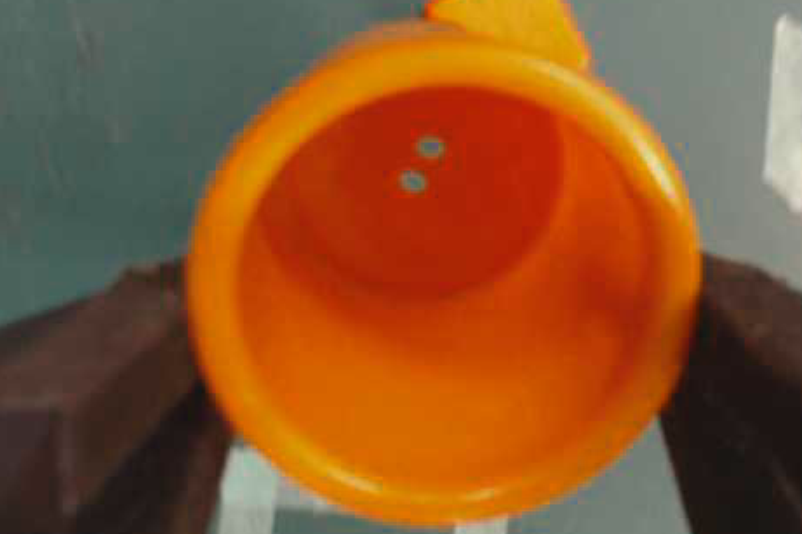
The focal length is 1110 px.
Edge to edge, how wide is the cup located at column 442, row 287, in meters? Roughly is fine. I'd estimate 0.06 meters.
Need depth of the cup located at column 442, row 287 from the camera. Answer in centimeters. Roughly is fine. 17 centimeters.
